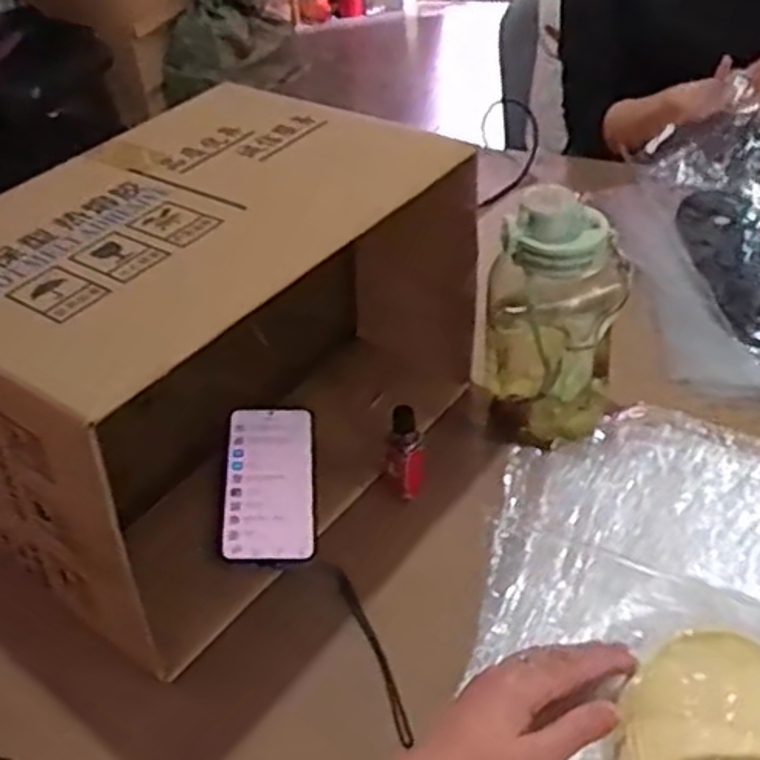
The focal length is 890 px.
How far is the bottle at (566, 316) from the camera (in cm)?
73.9
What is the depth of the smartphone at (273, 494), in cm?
74.6
